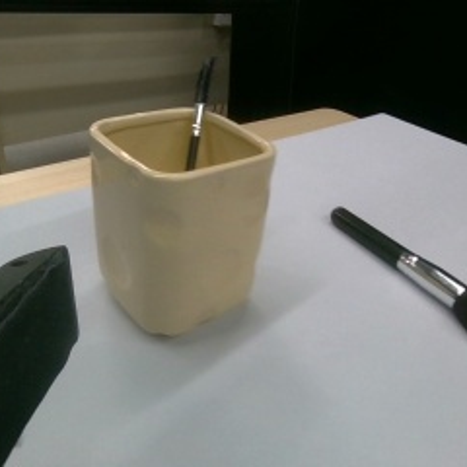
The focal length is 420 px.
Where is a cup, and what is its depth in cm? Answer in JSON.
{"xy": [178, 218], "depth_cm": 19.7}
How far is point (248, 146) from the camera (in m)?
0.240
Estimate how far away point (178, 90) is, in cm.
177.6
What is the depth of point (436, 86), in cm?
103.5
